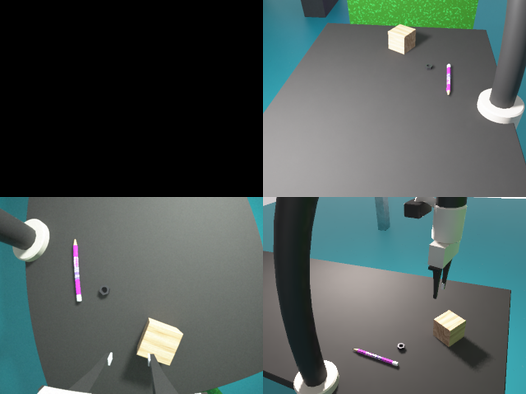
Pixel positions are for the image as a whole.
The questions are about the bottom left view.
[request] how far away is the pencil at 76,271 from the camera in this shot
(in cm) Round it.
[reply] 30
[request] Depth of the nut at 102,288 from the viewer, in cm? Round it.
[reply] 30
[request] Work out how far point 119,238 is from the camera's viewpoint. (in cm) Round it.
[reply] 30
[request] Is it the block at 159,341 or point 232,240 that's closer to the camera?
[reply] block at 159,341
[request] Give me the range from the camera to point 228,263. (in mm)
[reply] 285
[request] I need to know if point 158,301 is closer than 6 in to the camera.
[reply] No.
